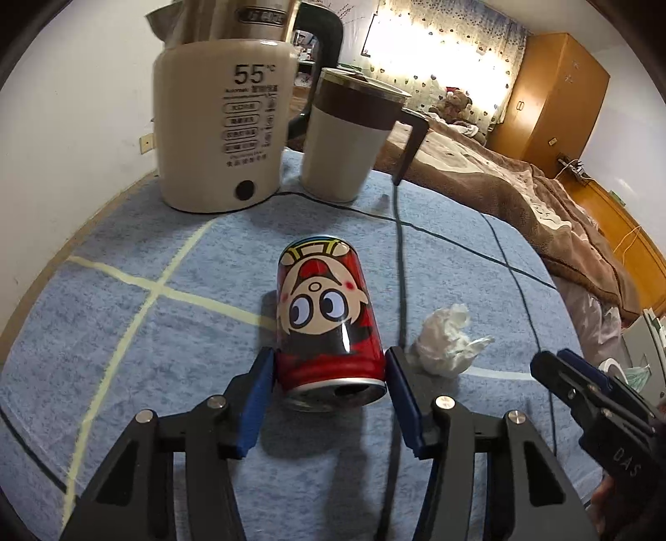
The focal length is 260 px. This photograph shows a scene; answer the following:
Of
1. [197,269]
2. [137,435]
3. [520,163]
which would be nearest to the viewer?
[137,435]

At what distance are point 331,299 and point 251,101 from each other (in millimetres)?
167

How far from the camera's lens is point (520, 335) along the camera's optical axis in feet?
0.635

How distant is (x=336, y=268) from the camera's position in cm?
12.4

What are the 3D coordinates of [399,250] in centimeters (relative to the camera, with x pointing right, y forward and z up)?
(6.5, 22.9, 3.4)

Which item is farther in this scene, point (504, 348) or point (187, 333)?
point (504, 348)

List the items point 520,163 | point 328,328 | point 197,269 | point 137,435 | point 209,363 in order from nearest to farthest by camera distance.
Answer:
1. point 137,435
2. point 328,328
3. point 209,363
4. point 197,269
5. point 520,163

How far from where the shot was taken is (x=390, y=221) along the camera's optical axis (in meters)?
0.257

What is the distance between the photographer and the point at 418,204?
11.77 inches

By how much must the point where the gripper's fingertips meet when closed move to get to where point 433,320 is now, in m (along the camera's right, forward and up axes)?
(0.062, 0.012, 0.015)

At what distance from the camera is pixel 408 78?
1.767m

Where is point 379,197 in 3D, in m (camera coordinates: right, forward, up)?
(0.061, 0.290, 0.106)

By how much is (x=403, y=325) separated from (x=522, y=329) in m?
0.144

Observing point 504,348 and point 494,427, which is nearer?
point 494,427

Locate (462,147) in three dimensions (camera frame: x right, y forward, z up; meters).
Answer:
(0.768, 1.174, 0.799)

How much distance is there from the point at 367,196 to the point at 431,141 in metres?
0.915

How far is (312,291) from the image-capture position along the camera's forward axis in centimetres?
11.5

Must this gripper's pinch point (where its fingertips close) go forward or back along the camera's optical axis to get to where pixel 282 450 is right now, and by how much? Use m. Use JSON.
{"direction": "back", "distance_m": 0.024}

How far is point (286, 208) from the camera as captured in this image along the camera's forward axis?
23.4 cm

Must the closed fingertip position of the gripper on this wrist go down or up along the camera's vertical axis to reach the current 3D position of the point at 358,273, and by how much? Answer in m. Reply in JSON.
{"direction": "up", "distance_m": 0.041}

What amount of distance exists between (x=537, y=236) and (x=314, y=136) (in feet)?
1.922

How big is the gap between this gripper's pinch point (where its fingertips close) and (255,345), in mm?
43

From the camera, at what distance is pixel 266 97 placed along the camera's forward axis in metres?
0.160

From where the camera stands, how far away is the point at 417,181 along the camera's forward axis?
46.1cm

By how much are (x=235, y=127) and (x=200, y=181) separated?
0.183ft

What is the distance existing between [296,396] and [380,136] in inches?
8.93

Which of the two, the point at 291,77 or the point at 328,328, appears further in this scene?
the point at 291,77
